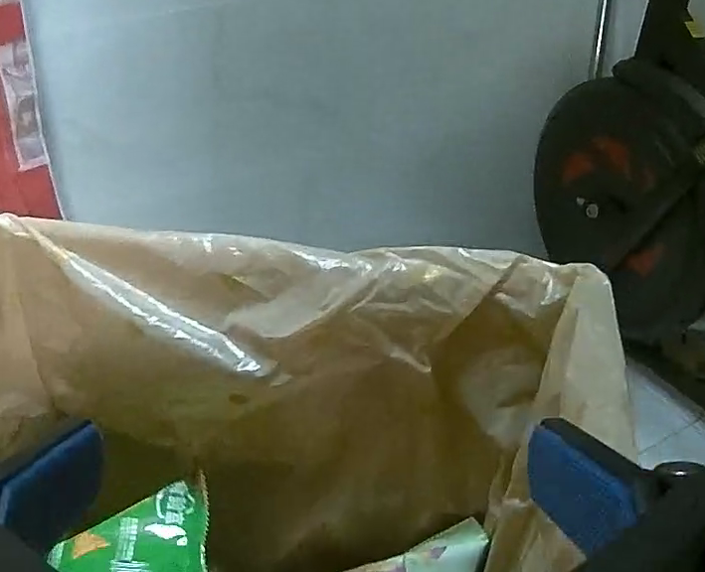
the point at (620, 162) camera range (metres) = 1.192
camera range to the point at (143, 405) (metres) = 0.339
the point at (277, 32) observed depth (metres) = 1.140
camera range to the point at (286, 48) (metres) = 1.160
greater camera distance (the point at (455, 172), the point at (644, 143)) = point at (455, 172)
spatial distance the point at (326, 196) to the point at (455, 172) (metres) = 0.276
the point at (326, 196) depth value (metres) = 1.313
3D distance between the point at (286, 48) and the point at (620, 162) (metres) = 0.595
